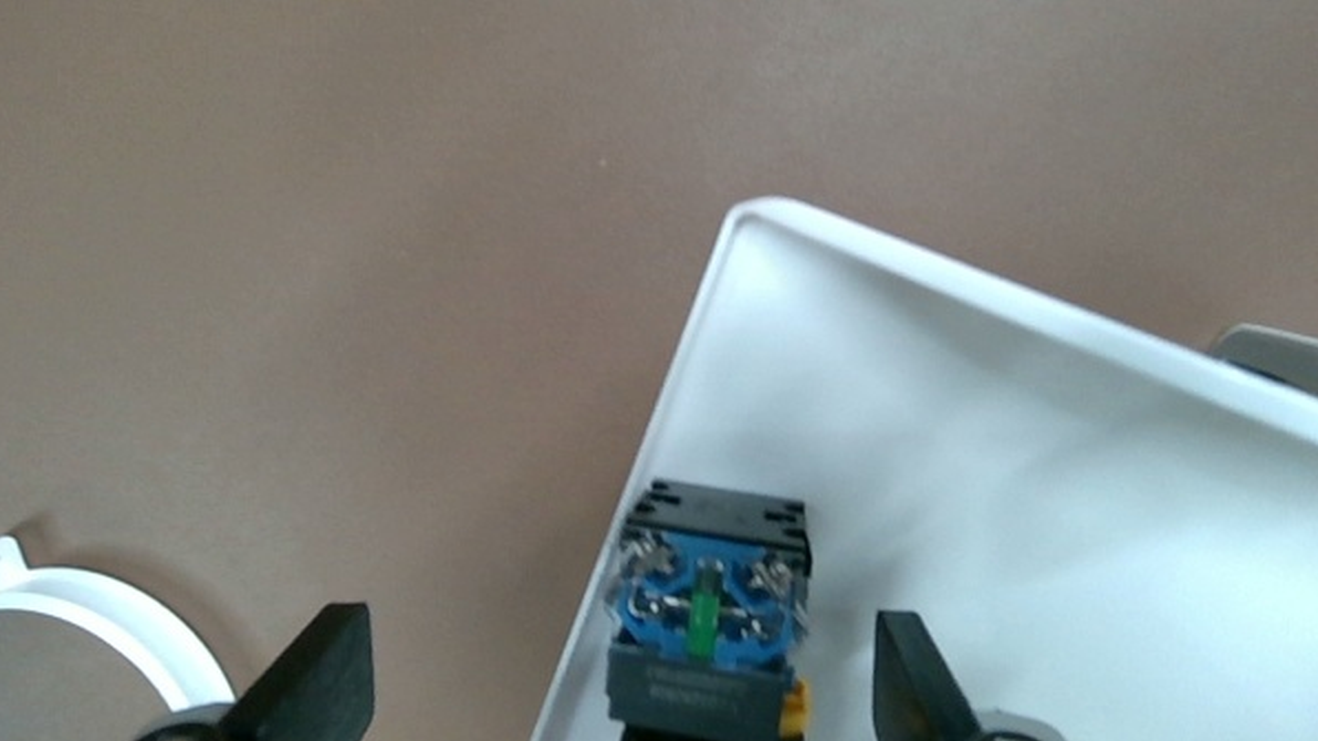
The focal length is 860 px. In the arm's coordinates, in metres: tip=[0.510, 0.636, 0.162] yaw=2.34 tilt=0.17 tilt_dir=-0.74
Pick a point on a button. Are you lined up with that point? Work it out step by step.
Button: pixel (704, 660)
Spot straight below the gripper: (630, 631)
Error right in the picture ≈ 0.016 m
Error up in the picture ≈ 0.001 m
Picture right, in the arm's axes = (cos(yaw), sin(yaw)) = (cos(2.34), sin(2.34)) = (-0.696, 0.718)
Picture up, in the arm's axes = (-sin(yaw), cos(yaw)) = (-0.718, -0.696)
Move = error right × picture right + error up × picture up = 0.016 × (-0.696, 0.718) + 0.001 × (-0.718, -0.696) = (-0.012, 0.011) m
Target = tip + move = (0.510, 0.636) + (-0.012, 0.011) = (0.498, 0.647) m
Length of the move = √((-0.012)² + 0.011²) = 0.016 m
Lined up (within 0.02 m)? 0.016 < 0.02, so yes
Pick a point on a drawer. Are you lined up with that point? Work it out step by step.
Drawer: pixel (1036, 428)
Spot straight below the gripper: (630, 631)
Error right in the picture ≈ 0.079 m
Error up in the picture ≈ 0.037 m
Picture right, in the arm's axes = (cos(yaw), sin(yaw)) = (cos(2.34), sin(2.34)) = (-0.696, 0.718)
Picture up, in the arm's axes = (-sin(yaw), cos(yaw)) = (-0.718, -0.696)
Move = error right × picture right + error up × picture up = 0.079 × (-0.696, 0.718) + 0.037 × (-0.718, -0.696) = (-0.082, 0.031) m
Target = tip + move = (0.510, 0.636) + (-0.082, 0.031) = (0.428, 0.667) m
Length of the move = √((-0.082)² + 0.031²) = 0.088 m
Lined up (within 0.02 m)? 0.088 ≥ 0.02, so no
